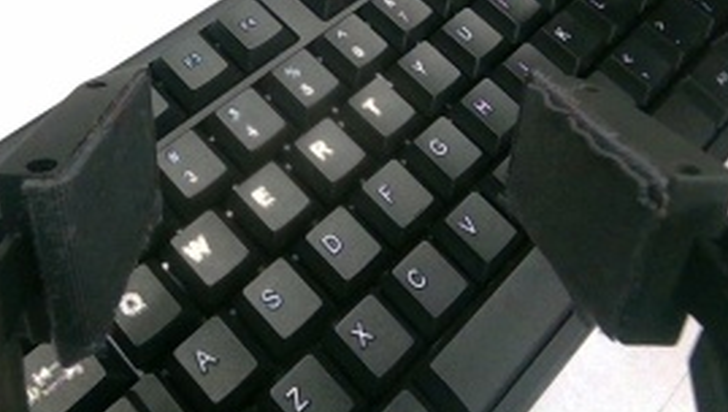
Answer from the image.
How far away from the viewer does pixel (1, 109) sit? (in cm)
15.0 cm
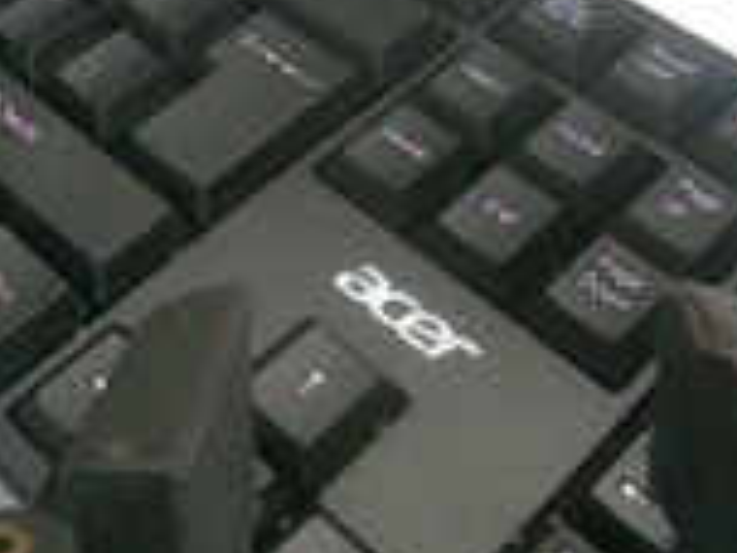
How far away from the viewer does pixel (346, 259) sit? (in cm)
15.2 cm
